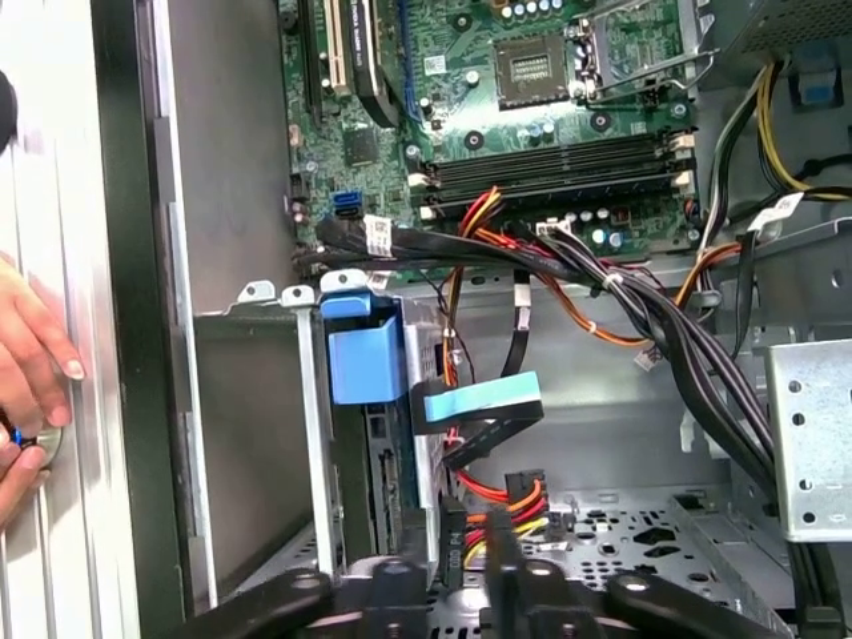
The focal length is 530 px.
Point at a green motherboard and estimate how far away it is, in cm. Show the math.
Location: (527, 99)
Edge pixels: (289, 129), (690, 129)
Span in pixels = 690 - 289 = 401 px
Actual span ≈ 23.9 cm
Distance = focal length × actual span / span in pixels = 530 × 23.9 / 401 = 31.6 cm
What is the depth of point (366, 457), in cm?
19.4
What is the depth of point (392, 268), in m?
0.27
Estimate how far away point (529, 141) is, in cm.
31.5
